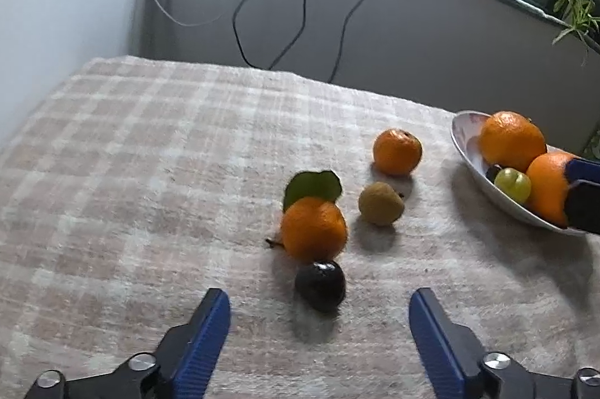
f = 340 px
To shove the checked pink cloth at [131, 168] toward the middle of the image, which side of it do you press on, left or right?
Answer:
left
Sweeping a ruler's edge top-to-bottom across the picture, which object does it meet first, the dark plum or the kiwi?
Answer:
the kiwi
